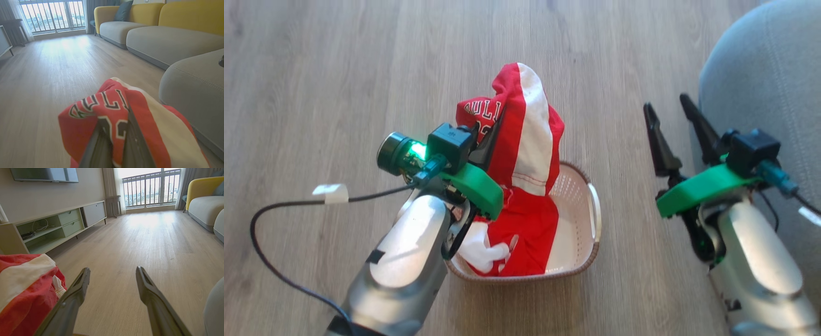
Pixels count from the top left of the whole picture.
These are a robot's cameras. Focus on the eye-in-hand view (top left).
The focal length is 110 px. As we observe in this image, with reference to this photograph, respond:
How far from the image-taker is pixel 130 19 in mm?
2308

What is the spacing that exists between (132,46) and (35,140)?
1.405 m

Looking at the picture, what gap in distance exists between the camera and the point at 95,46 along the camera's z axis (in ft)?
6.998

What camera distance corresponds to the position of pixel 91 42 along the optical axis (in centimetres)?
246.4

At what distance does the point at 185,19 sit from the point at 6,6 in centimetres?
341.9

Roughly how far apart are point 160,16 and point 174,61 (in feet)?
3.449

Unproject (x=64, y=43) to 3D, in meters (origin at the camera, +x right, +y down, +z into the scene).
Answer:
(-1.039, -0.895, 2.553)

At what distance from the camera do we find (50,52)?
2074 mm

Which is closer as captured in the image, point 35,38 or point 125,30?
point 125,30

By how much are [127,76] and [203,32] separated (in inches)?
34.54

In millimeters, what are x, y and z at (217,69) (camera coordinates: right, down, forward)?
(446, -60, 441)

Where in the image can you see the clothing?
[102,109]

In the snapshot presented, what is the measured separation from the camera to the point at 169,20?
151.3cm

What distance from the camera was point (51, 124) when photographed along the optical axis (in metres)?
0.741

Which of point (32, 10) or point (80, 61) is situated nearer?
point (80, 61)

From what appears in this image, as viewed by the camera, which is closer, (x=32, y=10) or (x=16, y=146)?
(x=16, y=146)

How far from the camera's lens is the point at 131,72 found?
120.6 centimetres

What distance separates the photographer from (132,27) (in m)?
1.708
